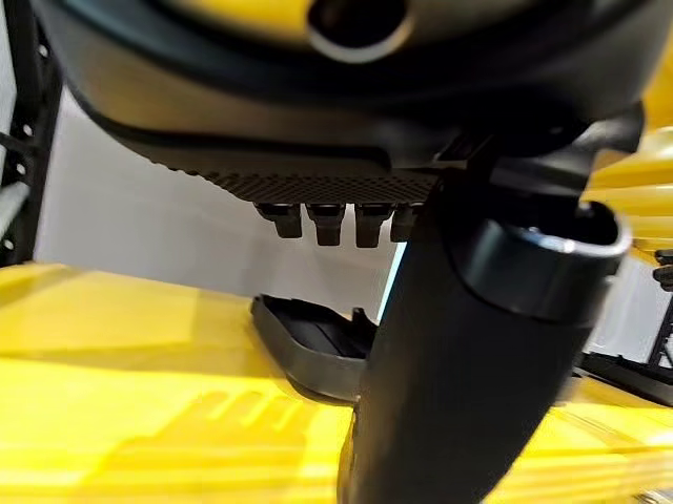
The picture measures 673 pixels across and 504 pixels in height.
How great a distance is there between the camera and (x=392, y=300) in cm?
7.8

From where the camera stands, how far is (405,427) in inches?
2.91

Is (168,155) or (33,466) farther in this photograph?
(33,466)

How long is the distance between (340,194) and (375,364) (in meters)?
0.048

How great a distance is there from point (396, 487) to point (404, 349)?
0.122 feet

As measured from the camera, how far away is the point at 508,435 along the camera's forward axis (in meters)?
0.069

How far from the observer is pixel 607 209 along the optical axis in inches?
2.40

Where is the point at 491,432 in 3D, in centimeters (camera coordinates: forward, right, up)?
(6.9, 3.0, -3.6)

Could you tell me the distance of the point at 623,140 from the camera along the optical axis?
0.185 ft

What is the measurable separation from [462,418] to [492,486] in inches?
0.89

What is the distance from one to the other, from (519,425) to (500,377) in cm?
1.4

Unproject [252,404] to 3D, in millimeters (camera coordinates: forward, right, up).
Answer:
(180, -56, -79)

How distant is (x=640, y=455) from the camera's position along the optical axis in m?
0.257

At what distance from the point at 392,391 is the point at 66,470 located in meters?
0.122

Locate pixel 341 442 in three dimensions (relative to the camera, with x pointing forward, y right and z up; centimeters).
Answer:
(16.4, -0.6, -9.2)

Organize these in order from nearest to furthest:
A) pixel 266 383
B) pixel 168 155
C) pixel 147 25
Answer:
pixel 147 25 → pixel 168 155 → pixel 266 383

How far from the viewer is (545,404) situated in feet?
0.216

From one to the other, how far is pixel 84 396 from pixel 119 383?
0.020m

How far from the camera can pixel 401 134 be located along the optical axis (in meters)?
0.060

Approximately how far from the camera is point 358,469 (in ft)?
0.291

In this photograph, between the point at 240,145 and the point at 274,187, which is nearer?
the point at 240,145

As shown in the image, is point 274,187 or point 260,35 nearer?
point 260,35

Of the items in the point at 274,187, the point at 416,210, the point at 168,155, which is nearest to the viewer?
the point at 168,155
